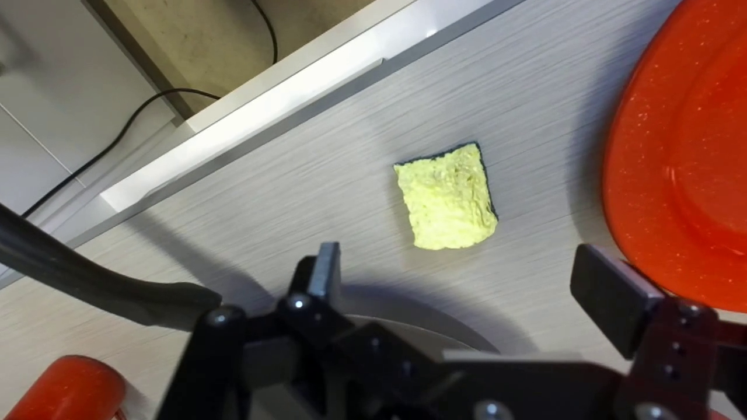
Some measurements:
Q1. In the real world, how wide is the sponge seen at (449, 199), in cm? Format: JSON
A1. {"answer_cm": 5.1}

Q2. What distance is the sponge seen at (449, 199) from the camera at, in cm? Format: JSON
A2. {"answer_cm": 26.3}

